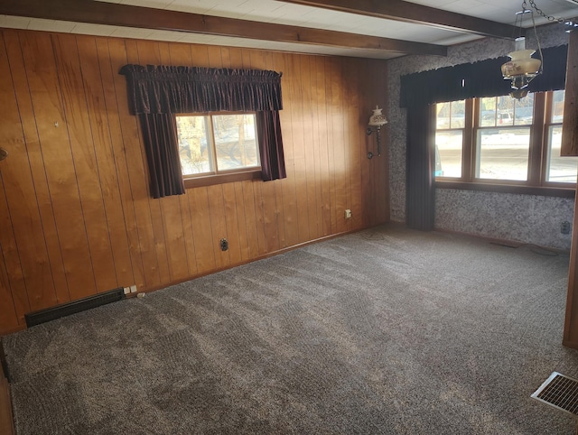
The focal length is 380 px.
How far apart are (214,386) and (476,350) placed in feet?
5.64

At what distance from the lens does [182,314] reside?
332cm

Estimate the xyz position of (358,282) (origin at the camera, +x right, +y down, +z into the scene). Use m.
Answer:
(0.69, 0.64, 3.76)

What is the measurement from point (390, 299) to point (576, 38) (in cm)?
224

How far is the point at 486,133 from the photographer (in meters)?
4.62

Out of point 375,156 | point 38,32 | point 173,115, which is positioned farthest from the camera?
point 375,156

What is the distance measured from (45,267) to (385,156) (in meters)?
4.50

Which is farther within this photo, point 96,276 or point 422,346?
point 96,276

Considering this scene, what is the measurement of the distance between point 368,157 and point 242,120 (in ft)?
6.78

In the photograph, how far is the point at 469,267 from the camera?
12.9ft

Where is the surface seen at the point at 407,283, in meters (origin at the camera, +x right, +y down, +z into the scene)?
(1.14, 0.64, 3.64)

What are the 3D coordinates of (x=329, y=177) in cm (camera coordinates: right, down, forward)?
(54, -54, 512)

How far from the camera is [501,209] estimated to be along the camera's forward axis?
4.62 m

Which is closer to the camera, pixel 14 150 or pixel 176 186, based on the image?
pixel 14 150

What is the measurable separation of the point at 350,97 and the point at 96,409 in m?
4.48

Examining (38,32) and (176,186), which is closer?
(38,32)

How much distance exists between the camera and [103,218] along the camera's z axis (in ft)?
11.5

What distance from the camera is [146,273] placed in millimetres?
3826

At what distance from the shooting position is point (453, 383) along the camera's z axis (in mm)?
2223

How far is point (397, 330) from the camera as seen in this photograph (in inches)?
111

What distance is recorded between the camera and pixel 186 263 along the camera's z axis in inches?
160

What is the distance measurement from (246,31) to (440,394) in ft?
10.1

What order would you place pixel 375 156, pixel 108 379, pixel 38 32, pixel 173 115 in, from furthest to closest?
pixel 375 156
pixel 173 115
pixel 38 32
pixel 108 379
